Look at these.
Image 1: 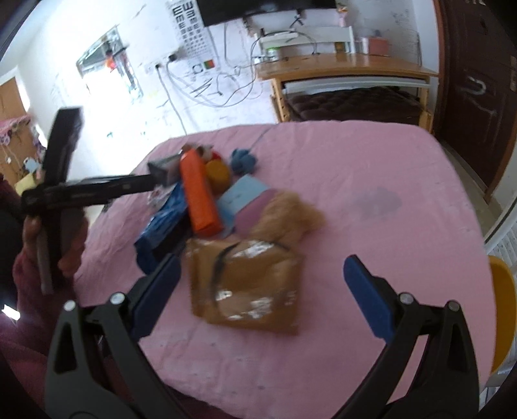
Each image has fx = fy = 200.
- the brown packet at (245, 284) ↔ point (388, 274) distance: 11.2 centimeters
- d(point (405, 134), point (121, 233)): 45.7 centimeters
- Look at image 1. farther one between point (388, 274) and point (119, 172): point (119, 172)
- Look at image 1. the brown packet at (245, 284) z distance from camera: 12.6 centimeters
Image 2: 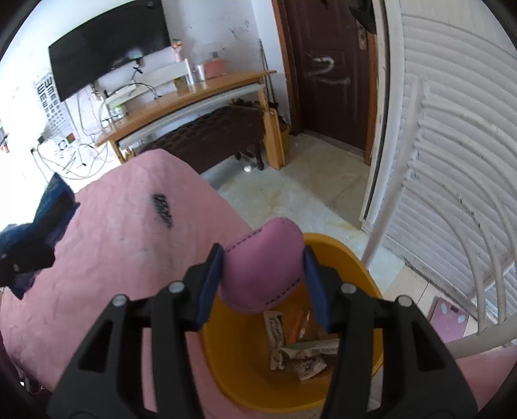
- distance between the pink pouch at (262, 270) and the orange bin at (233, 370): 24.8 centimeters
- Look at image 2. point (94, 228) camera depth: 18.5 centimeters
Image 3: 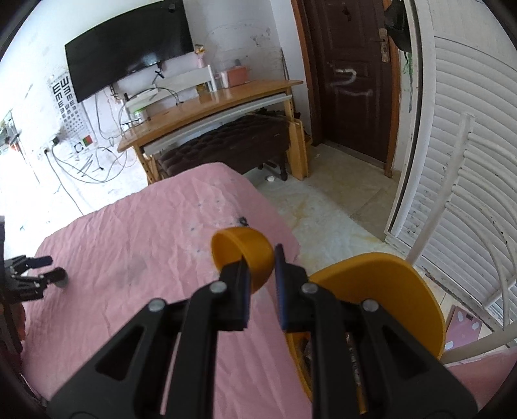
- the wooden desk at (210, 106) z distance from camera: 91.9 centimeters
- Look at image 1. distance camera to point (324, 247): 16.1 centimeters
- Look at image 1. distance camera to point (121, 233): 23.4 centimeters
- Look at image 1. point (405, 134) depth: 24.1 centimeters
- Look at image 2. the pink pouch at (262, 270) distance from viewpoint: 9.9 centimeters
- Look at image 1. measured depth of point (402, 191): 17.9 centimeters
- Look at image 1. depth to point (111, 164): 176.5 centimeters
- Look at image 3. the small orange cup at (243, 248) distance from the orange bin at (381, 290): 32.0 centimeters
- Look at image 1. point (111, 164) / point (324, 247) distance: 242.1 centimeters
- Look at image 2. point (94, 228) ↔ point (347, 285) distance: 27.2 centimeters
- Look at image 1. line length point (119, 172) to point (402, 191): 247.3 centimeters
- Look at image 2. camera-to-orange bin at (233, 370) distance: 21.6 centimeters
